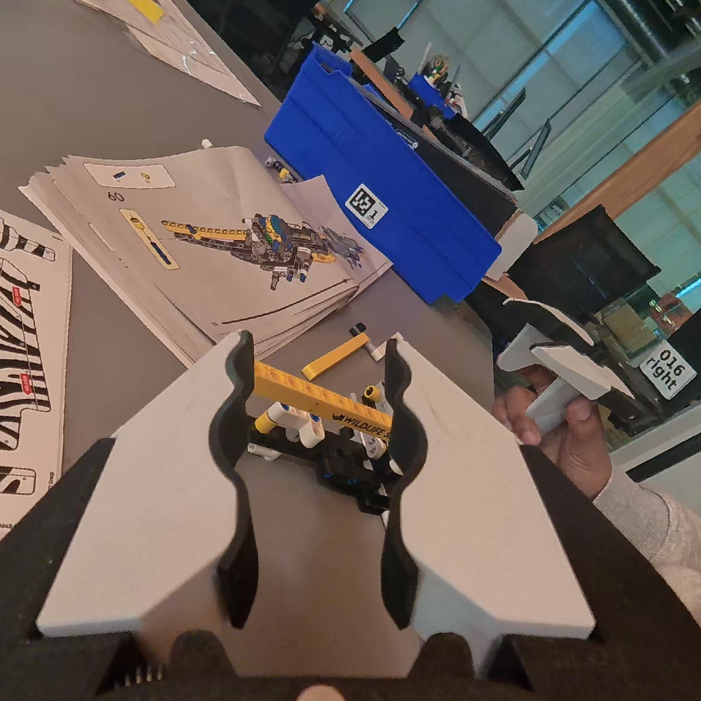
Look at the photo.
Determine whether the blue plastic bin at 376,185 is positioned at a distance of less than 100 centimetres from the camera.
yes
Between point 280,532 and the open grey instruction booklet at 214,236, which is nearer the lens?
point 280,532
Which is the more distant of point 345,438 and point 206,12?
point 206,12
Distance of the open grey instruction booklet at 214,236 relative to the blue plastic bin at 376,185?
27.9 centimetres
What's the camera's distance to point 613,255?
234.2 centimetres
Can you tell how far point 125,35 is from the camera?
44.1 centimetres
